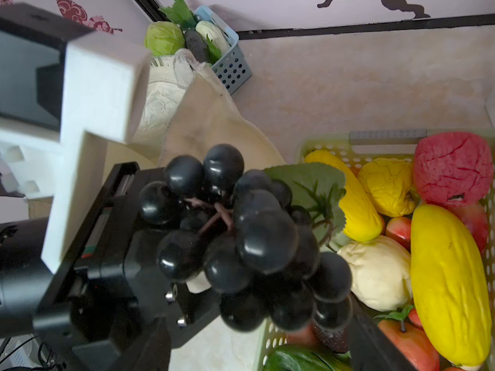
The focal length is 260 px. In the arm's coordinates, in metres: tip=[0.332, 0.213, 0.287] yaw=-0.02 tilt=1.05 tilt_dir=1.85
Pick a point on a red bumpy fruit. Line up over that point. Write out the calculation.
Red bumpy fruit: at (452, 168)
Spot straight below the gripper: (255, 328)
Error right in the picture ~ 0.114 m
Error up in the picture ~ 0.117 m
Picture right, in the arm's axes = (cos(yaw), sin(yaw)) = (cos(-0.02), sin(-0.02)) = (1.000, -0.020)
Picture up, in the arm's axes = (-sin(yaw), cos(yaw)) = (0.020, 1.000)
Move = error right * picture right + error up * picture up = 0.114 * (1.000, -0.020) + 0.117 * (0.020, 1.000) = (0.116, 0.115) m
New position = tip + move = (0.332, 0.213) + (0.116, 0.115) = (0.448, 0.328) m
Distance to move = sqrt(0.116**2 + 0.115**2) = 0.163 m
Lined up to begin with (within 0.02 m)? 0.163 >= 0.02, so no
